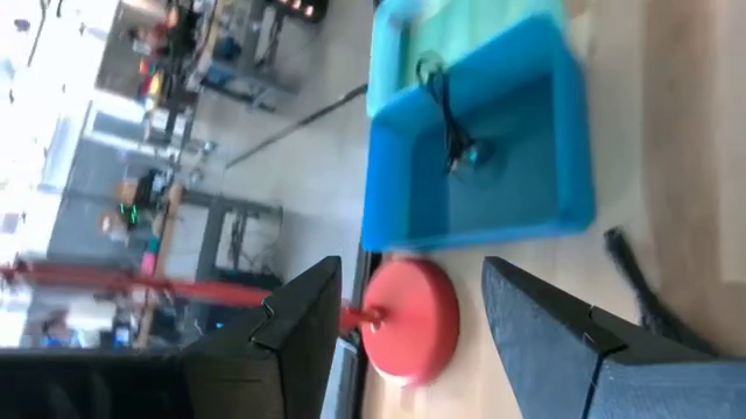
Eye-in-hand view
Query: left or right to line up w/ the blue bin @ x=519, y=199? Answer in JSON.
Result: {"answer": "right"}
Query: if the hand moves 33 cm straight ahead, does it still fall short of the blue bin @ x=519, y=199
Answer in JSON.
Result: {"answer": false}
